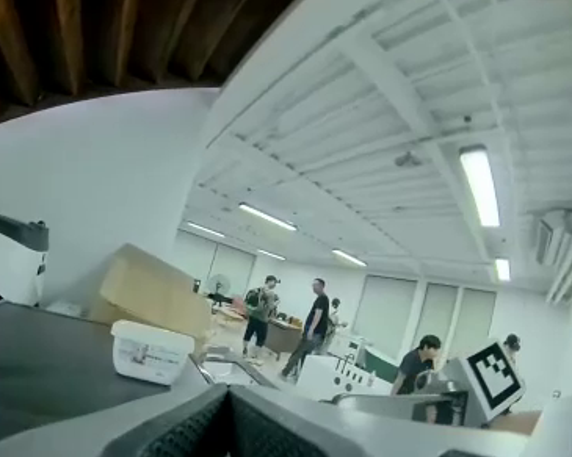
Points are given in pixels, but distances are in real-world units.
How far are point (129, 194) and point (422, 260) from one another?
5130 millimetres

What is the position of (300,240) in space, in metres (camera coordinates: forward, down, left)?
(4.883, 0.233, -0.288)

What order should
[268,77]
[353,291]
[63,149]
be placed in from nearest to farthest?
[63,149], [268,77], [353,291]

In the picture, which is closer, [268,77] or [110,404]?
[110,404]

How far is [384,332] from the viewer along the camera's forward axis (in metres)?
4.873

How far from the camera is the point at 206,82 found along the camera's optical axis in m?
1.576

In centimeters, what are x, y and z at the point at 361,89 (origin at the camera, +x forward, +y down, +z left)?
(169.6, -101.0, -57.7)

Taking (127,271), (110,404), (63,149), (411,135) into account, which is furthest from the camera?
(411,135)

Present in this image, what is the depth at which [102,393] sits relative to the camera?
0.243 m

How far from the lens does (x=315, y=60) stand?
151.6cm

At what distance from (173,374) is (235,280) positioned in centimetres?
475.6

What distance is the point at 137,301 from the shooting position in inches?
31.53

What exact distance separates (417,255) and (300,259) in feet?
7.965

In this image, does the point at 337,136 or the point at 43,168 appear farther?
the point at 337,136

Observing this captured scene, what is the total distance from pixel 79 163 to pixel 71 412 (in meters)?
1.487

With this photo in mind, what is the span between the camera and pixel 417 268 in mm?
4710

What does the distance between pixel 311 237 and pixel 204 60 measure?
3.929m

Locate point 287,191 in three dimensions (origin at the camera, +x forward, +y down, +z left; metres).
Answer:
(3.505, -0.532, -0.028)

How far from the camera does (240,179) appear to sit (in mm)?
3446

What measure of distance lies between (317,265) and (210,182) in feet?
10.050

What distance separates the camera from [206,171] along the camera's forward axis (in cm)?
337.9

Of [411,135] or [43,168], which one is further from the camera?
[411,135]

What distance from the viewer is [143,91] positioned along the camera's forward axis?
4.366ft
